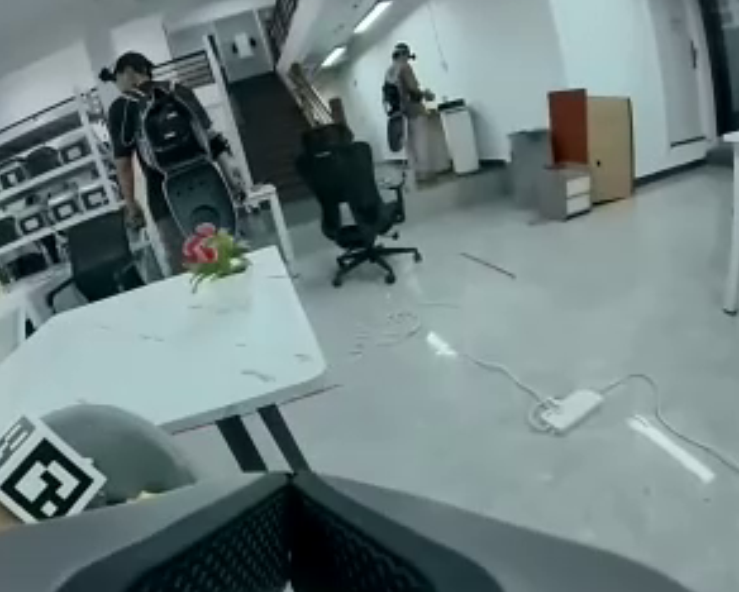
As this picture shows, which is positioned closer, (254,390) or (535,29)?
(254,390)

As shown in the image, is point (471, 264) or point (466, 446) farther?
point (471, 264)

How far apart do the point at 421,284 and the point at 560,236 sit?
1.122 m

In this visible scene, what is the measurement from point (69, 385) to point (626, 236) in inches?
118.27

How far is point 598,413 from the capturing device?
121.4 centimetres

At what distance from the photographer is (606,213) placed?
289.5 centimetres

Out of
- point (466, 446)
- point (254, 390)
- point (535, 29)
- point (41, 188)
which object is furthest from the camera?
point (535, 29)

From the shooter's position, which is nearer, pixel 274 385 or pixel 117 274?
pixel 274 385

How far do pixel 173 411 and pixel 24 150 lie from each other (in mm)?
3664

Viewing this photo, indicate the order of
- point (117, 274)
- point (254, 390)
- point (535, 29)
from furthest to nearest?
1. point (535, 29)
2. point (117, 274)
3. point (254, 390)

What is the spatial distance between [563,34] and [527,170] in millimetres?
1192

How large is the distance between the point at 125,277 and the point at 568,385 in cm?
239.2

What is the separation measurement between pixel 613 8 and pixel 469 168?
7.092ft

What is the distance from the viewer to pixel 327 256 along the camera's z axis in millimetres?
3360

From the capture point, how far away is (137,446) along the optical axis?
326mm

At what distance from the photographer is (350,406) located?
152.3 centimetres

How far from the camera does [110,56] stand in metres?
2.483

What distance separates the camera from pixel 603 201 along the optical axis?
3.144 meters

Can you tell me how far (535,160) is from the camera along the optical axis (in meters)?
3.155

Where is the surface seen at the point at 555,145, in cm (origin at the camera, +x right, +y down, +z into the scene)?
(165.7, -128.7, 315.4)

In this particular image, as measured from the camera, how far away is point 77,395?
455 mm

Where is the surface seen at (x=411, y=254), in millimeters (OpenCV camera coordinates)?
(326, -321, 2972)

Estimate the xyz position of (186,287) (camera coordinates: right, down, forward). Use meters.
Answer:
(-0.447, -0.021, 0.864)
